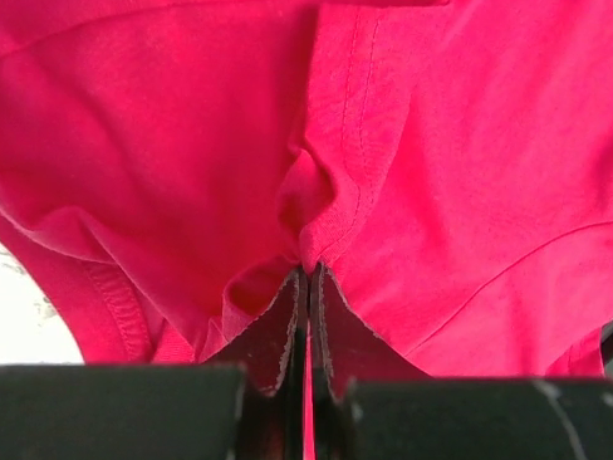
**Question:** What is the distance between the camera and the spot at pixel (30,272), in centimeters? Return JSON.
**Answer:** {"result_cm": 17.9}

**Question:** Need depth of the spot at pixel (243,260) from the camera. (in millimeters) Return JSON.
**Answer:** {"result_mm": 203}

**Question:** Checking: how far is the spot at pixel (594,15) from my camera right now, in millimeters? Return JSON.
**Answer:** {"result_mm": 215}

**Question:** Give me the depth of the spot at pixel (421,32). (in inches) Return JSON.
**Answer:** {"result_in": 7.3}

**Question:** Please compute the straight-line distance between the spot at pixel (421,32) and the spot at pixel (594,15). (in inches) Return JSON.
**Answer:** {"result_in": 3.6}

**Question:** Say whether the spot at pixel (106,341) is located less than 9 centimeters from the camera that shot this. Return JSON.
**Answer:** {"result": false}

